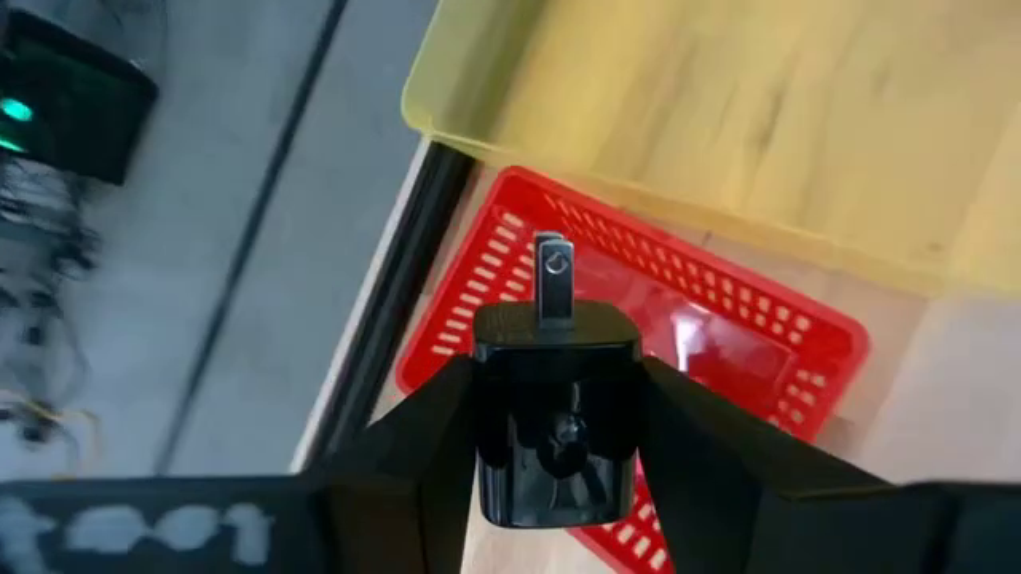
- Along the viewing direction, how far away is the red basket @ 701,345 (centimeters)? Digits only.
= 22.2
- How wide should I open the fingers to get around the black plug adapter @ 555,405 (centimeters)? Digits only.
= 3.1
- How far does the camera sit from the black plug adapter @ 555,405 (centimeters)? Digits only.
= 9.4
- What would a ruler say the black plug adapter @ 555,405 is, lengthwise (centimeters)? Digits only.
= 5.6
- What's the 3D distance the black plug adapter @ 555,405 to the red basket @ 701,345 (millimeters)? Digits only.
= 147
